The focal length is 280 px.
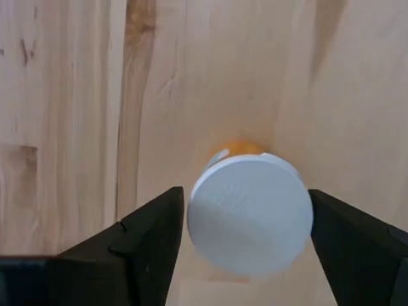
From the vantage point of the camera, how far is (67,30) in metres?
0.154

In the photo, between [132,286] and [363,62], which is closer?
[132,286]

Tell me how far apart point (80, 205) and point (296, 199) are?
0.441ft

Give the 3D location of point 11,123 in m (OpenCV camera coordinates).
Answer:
(-0.109, -0.017, 0.163)

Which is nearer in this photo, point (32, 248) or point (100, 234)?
point (100, 234)

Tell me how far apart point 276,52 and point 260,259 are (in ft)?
0.376

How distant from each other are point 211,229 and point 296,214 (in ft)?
0.100

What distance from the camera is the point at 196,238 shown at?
3.90 inches

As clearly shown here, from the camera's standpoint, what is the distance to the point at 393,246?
2.36 inches

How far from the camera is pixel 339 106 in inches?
6.39

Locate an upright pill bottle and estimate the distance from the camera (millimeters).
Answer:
[246, 211], 95 millimeters

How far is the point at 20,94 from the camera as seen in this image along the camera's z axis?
16.0cm

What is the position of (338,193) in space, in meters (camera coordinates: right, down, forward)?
(0.088, 0.027, 0.172)

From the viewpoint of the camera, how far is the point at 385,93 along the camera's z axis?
0.161 metres

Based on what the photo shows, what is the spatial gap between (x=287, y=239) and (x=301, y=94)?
0.097m

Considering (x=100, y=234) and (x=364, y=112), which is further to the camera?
(x=364, y=112)

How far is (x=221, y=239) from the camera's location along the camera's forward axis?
98 mm

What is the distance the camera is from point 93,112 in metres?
0.162
